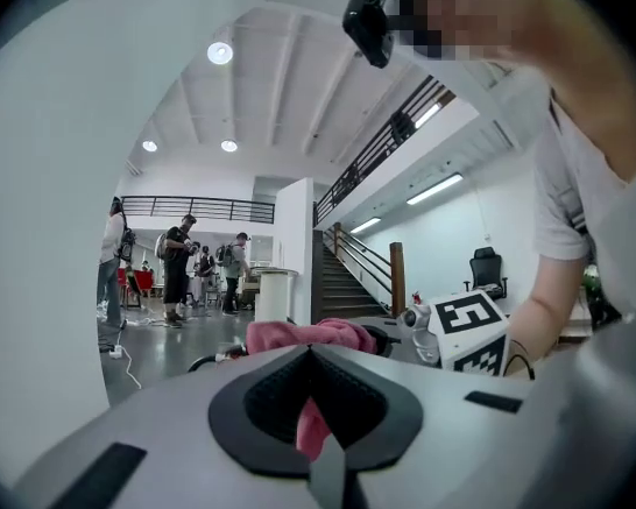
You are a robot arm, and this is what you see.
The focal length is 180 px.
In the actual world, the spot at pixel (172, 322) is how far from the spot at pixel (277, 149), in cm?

Around 691.8 cm

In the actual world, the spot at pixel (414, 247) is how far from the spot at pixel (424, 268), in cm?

Around 54.5 cm

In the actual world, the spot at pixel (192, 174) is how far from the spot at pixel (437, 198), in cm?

Around 748.0 cm

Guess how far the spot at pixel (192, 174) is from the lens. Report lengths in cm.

Around 526.7 cm

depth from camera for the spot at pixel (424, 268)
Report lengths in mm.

Around 3418 mm

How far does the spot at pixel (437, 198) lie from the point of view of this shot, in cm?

Around 313.7 cm

